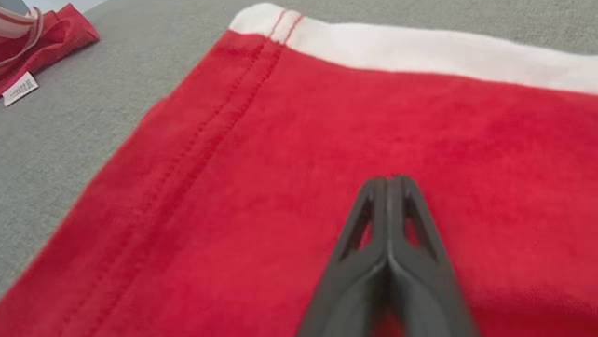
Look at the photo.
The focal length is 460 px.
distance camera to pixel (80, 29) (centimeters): 38.1
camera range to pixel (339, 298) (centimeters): 7.2
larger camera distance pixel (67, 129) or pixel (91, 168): pixel (67, 129)
